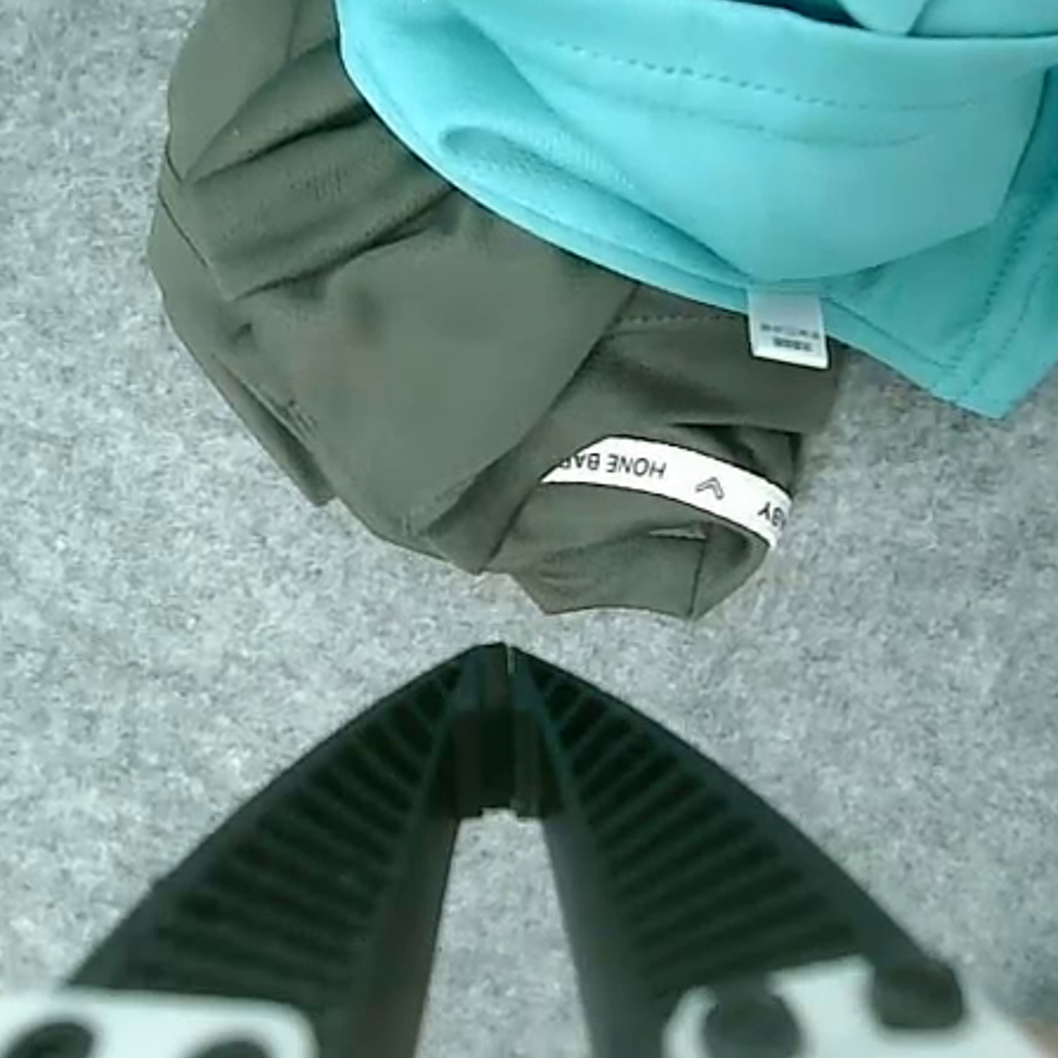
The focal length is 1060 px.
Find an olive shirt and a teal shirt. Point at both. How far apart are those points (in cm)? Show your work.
Olive shirt: at (433, 353), depth ≈ 18.5 cm
Teal shirt: at (761, 93), depth ≈ 15.0 cm
Gap across the image ≈ 6.0 cm
Depth gap = 18.5 - 15.0 = 3.5 cm
Distance = √(gap across the image² + depth gap²) = √(6.0² + 3.5²) = 6.9 cm
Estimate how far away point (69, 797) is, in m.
0.255
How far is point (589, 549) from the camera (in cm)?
22.1
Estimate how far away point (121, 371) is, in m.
0.230
